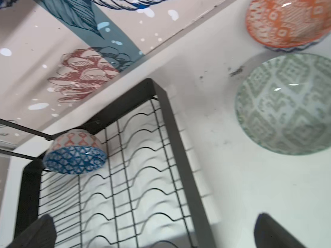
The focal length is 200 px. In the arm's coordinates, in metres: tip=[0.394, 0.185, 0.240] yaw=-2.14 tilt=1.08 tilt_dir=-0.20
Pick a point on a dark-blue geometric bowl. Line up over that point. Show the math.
Dark-blue geometric bowl: at (75, 160)
Going straight down, the gripper lands at: (251, 225)
Error right in the image ≈ -0.279 m
Error up in the image ≈ 0.105 m
Image right, in the arm's axes = (cos(yaw), sin(yaw)) = (cos(-2.14), sin(-2.14)) = (-0.539, -0.842)
Image up, in the arm's axes = (-sin(yaw), cos(yaw)) = (0.842, -0.539)
Move = error right × image right + error up × image up = -0.279 × (-0.539, -0.842) + 0.105 × (0.842, -0.539) = (0.239, 0.178) m
Goal = tip + move = (0.394, 0.185) + (0.239, 0.178) = (0.633, 0.363) m
Length of the move = √(0.239² + 0.178²) = 0.298 m
Already lined up (within 0.02 m)? 0.298 ≥ 0.02, so no
